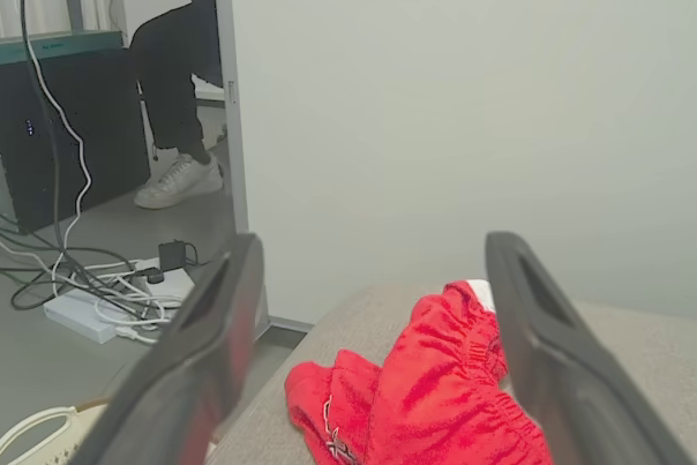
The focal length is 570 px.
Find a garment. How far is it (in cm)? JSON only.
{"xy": [177, 40], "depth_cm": 178.2}
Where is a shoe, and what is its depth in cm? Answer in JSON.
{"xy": [192, 179], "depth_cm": 193.8}
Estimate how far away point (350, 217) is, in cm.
91.3
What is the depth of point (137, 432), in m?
0.064
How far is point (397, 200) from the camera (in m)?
0.875
